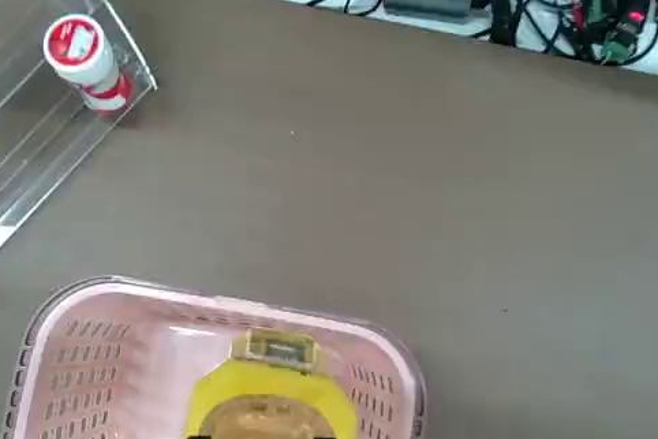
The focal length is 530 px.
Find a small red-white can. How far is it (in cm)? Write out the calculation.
Location: (78, 51)
Edge pixels: (63, 78), (112, 51)
Apparent size = sqrt((112 - 63)**2 + (78 - 51)**2) = 56 px
Actual size ~ 4.9 cm
Distance from the camera = focal length * actual size / apparent size = 530 * 4.9 / 56 = 46.4 cm
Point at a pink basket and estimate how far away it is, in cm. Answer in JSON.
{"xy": [115, 356], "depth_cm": 52.5}
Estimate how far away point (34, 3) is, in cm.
57.2
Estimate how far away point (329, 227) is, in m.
0.57
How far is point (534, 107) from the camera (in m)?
0.59
